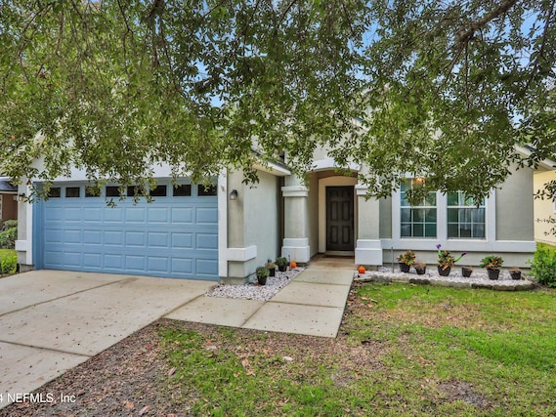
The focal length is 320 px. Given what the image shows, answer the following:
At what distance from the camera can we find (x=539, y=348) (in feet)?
13.8

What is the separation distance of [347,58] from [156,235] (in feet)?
21.5

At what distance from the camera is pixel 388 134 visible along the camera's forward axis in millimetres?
4648

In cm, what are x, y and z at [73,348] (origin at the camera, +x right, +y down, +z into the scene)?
(-263, 180, 420)

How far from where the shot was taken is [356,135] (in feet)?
15.9

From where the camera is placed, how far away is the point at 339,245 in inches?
468

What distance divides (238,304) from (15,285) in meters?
5.52

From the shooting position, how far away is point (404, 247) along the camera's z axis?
29.6 feet

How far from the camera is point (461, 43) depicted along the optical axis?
12.5 feet

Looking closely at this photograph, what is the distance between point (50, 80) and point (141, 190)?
220 cm

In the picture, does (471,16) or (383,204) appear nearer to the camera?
(471,16)

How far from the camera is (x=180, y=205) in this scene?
26.6 feet

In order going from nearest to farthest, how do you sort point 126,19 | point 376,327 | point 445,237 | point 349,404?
point 349,404 < point 126,19 < point 376,327 < point 445,237

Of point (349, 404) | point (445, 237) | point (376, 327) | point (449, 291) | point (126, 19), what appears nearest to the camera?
point (349, 404)

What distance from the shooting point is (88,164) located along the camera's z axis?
200 inches

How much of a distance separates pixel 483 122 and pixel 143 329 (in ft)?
17.0

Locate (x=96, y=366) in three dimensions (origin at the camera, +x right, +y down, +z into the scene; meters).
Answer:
(-2.09, 1.82, 3.76)

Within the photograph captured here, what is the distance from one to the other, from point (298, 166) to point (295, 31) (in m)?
2.58

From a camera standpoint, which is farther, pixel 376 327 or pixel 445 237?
pixel 445 237

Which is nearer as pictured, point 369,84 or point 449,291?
point 369,84

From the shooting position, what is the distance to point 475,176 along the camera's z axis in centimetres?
387

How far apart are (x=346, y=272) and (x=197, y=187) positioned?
175 inches

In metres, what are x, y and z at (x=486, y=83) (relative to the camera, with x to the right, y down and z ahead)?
(2.20, -1.32, 3.41)
